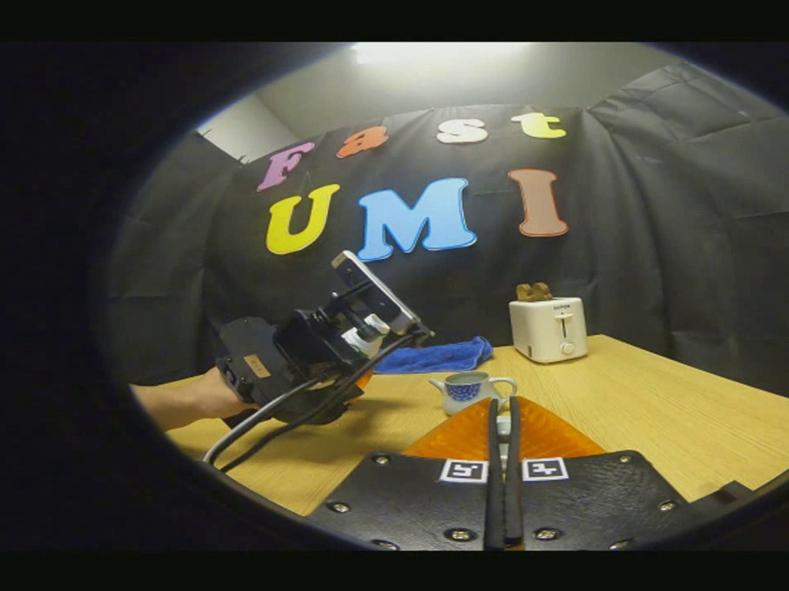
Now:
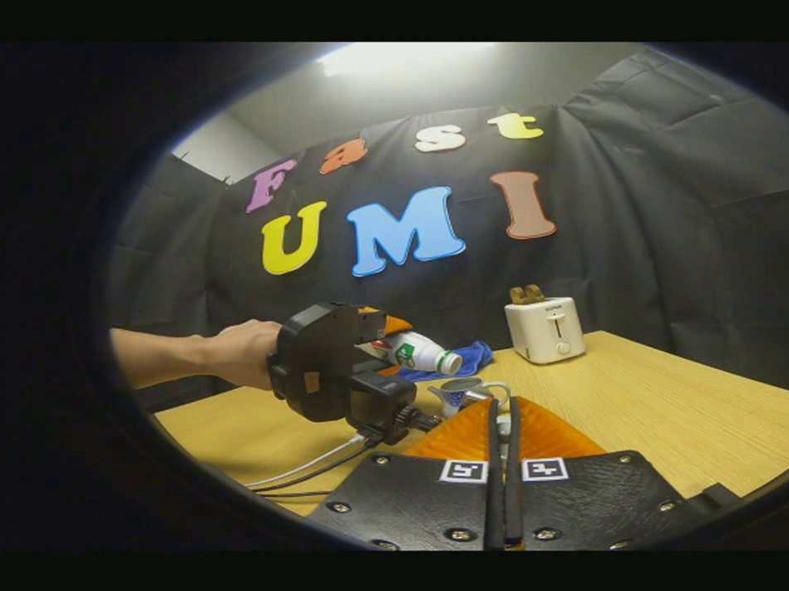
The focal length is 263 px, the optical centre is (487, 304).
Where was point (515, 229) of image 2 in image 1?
[527, 226]
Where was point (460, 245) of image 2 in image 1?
[470, 238]
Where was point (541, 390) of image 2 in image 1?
[543, 389]
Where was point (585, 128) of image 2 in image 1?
[608, 133]
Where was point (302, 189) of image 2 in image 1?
[316, 172]
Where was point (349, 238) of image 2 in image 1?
[358, 223]
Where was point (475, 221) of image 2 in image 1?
[488, 215]
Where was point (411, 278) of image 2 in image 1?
[417, 266]
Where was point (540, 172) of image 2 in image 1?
[559, 172]
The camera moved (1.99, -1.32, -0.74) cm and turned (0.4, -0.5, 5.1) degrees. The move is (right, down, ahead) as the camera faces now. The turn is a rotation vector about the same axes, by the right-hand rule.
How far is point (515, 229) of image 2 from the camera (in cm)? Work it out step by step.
Same point in image 1: (527, 226)
Lens distortion: too large to triangulate
Depth by eye ≈ 75.3 cm
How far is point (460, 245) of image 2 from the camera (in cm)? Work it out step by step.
Same point in image 1: (470, 238)
Lens distortion: too large to triangulate
Depth by eye ≈ 75.1 cm
